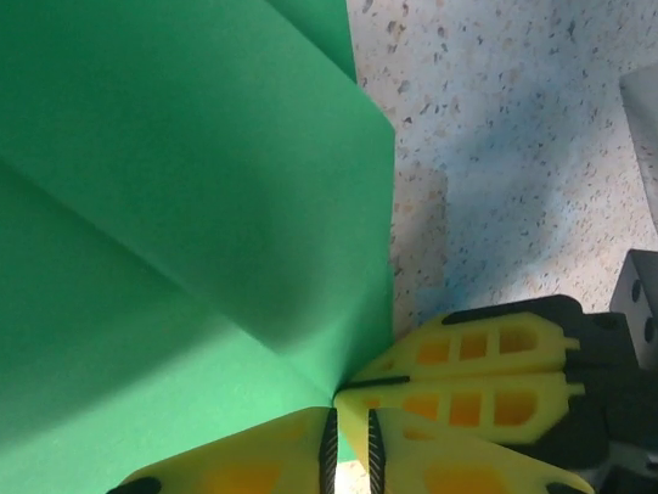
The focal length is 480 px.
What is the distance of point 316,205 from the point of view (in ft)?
0.330

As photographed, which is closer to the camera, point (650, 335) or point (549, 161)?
point (650, 335)

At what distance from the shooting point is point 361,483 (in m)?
0.171

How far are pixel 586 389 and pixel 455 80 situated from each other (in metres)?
0.078

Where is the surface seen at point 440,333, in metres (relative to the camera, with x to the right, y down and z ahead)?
(0.033, 0.025, 0.137)

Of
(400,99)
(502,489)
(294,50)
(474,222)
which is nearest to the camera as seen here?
(502,489)

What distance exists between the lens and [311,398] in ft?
0.431

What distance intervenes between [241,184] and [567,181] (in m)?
0.138

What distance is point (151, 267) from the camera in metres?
0.086

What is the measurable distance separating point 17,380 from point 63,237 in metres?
0.027

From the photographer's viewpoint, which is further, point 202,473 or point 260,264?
point 260,264

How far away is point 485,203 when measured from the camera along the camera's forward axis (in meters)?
0.147

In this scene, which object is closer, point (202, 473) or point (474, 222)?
point (202, 473)

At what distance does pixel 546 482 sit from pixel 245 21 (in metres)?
0.081

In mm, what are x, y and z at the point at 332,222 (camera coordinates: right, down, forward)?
(1, -6, 106)

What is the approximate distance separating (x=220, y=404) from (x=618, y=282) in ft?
0.399

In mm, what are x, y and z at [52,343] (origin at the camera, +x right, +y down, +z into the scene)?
(-47, 16, 81)

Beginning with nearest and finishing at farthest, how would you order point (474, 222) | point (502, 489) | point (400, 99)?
point (502, 489) → point (400, 99) → point (474, 222)

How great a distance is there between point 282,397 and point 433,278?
5.8cm

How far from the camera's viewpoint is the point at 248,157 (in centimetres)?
8.6

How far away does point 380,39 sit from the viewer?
0.097 meters

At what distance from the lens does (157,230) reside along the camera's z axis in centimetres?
8.3

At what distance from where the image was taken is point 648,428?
90 millimetres
